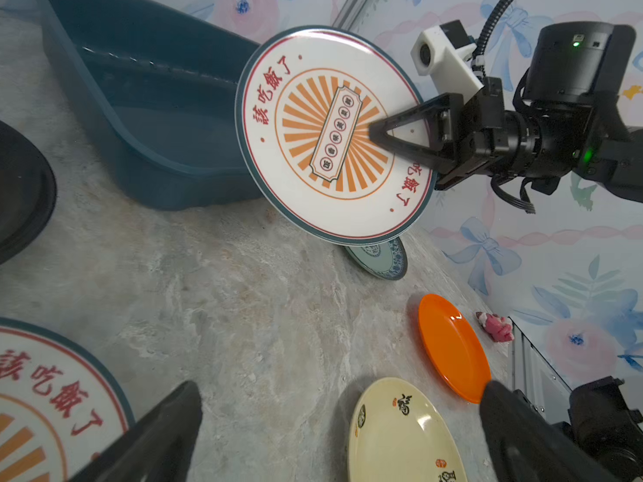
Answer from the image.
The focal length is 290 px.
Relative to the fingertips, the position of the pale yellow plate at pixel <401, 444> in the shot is lower.
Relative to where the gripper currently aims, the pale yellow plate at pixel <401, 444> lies 0.056 metres right and 0.225 metres down.
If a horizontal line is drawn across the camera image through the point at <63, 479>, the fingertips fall above it.
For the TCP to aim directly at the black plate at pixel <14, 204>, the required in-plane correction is 0.219 metres left and 0.014 metres up.
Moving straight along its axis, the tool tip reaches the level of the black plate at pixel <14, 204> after 0.116 metres.
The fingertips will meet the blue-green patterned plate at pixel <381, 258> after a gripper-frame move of 0.057 metres right, 0.163 metres down and 0.327 metres forward.
